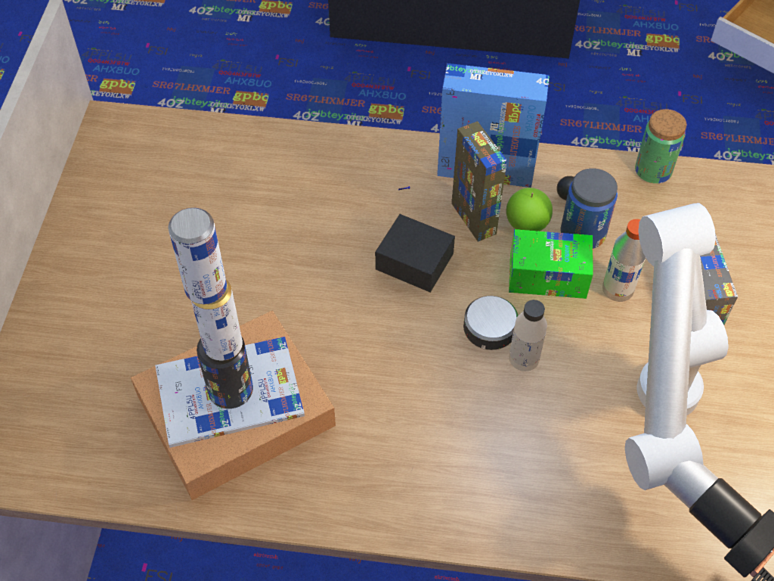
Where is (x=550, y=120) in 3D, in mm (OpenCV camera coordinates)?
(456, -473, 3027)

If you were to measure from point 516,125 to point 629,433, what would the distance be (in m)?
0.526

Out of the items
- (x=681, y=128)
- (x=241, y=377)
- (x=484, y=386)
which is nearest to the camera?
(x=241, y=377)

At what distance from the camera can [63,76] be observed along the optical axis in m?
1.871

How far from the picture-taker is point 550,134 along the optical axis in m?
2.998

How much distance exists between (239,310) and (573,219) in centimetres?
55.8

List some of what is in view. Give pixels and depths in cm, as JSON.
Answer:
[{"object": "bottle", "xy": [624, 265], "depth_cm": 167.6}, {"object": "can", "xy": [490, 322], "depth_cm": 169.1}]

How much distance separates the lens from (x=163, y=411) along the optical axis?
156.4cm

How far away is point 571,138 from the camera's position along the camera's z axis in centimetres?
299.0

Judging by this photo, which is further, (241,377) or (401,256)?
(401,256)

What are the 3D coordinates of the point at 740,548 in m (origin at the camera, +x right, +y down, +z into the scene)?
(0.444, 0.324, 1.367)

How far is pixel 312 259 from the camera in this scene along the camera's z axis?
180.3 centimetres

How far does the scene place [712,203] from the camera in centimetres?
187.3

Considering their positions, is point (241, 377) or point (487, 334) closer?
point (241, 377)

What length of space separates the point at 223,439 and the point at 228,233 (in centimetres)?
42.1

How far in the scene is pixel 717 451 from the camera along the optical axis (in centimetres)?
160.6

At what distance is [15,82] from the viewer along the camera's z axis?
171.8cm

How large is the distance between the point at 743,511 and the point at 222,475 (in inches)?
27.96
